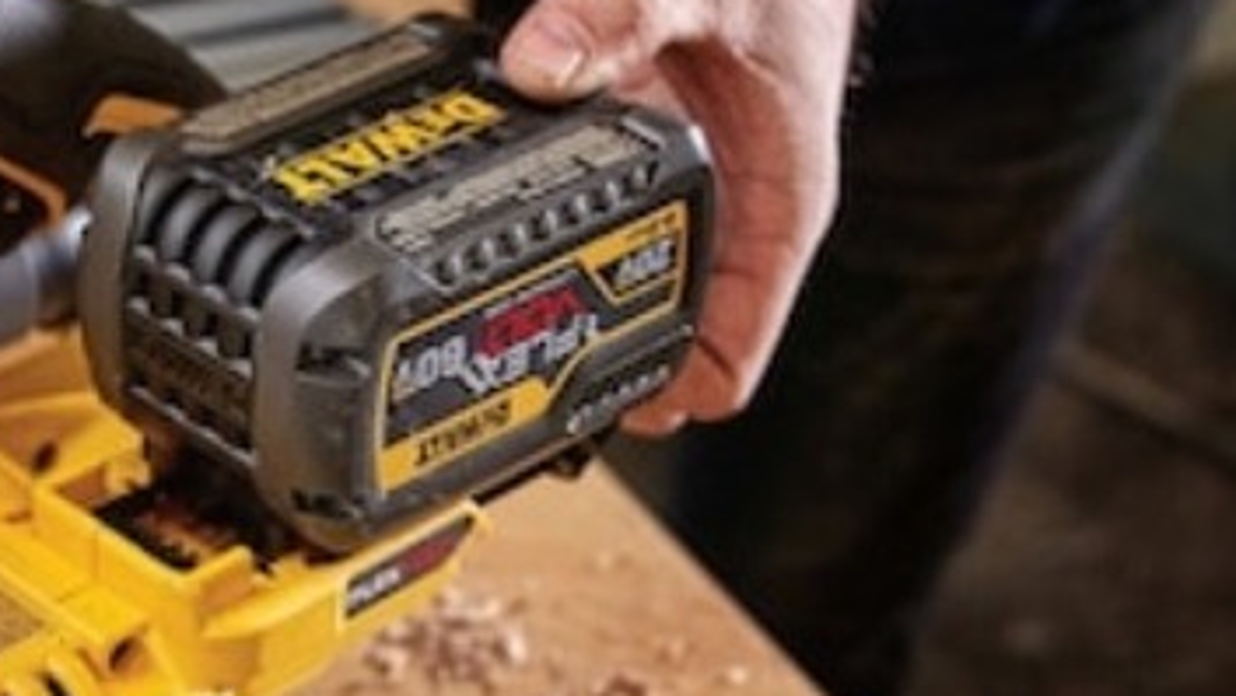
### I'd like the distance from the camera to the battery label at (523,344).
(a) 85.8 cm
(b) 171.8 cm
a

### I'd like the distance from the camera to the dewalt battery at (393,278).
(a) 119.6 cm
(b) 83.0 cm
b

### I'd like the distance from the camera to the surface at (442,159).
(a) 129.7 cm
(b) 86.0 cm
b

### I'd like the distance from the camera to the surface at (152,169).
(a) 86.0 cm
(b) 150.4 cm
a

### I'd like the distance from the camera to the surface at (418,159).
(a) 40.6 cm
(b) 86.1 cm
b

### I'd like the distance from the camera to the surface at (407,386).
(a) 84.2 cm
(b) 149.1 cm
a

